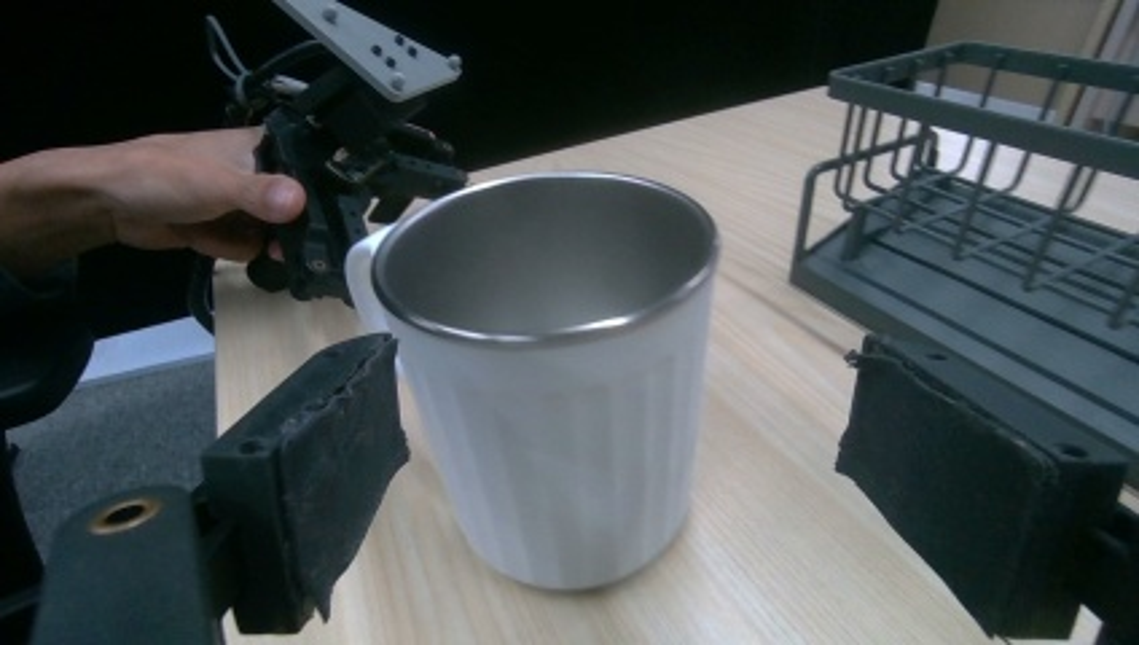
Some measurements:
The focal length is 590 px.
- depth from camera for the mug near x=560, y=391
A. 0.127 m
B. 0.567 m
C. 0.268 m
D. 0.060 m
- A
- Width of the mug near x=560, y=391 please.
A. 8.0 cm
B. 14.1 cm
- A
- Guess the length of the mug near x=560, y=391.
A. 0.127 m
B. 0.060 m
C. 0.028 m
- A
